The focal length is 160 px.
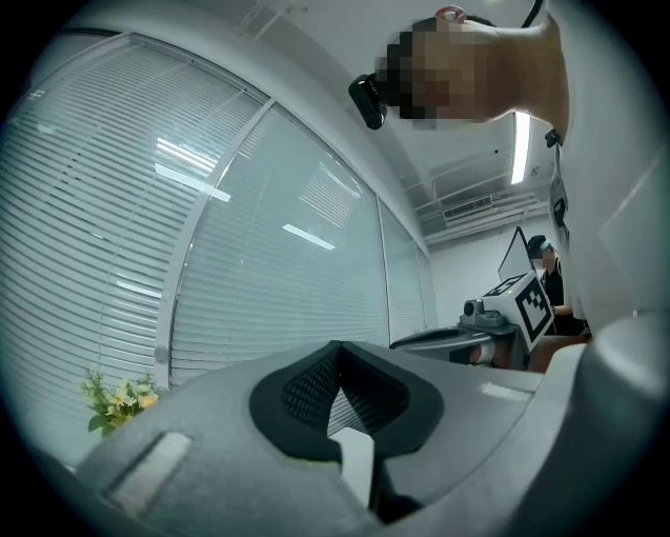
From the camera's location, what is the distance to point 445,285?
2535 mm

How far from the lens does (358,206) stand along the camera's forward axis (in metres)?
1.049

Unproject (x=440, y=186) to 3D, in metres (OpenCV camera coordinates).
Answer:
(1.816, -1.410, 2.267)

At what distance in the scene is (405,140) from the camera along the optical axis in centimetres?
164.1

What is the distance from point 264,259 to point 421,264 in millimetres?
2203

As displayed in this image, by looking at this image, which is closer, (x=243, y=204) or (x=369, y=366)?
(x=369, y=366)

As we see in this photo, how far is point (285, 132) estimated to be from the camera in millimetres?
683

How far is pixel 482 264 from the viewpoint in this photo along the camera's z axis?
7.344 feet

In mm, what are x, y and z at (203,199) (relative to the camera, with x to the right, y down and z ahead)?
(-386, -202, 365)

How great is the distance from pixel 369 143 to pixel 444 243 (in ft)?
7.702

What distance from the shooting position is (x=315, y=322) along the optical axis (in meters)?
0.584

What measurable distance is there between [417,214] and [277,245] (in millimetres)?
3109

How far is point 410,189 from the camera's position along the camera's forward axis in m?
2.461

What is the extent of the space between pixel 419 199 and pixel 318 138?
2504 mm

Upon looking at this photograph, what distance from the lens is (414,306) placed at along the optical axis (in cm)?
148.3

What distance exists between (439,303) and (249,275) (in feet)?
9.845

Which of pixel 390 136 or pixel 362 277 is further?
pixel 390 136

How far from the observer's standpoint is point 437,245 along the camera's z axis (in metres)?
2.896

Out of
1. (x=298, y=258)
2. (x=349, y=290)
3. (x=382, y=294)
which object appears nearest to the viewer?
(x=298, y=258)

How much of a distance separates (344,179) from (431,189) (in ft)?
7.266

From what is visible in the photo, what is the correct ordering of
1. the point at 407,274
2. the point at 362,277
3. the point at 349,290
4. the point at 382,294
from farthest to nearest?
the point at 407,274, the point at 382,294, the point at 362,277, the point at 349,290

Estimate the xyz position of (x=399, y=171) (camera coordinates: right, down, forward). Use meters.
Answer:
(1.031, -1.568, 2.214)

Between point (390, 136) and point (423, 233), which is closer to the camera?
point (390, 136)
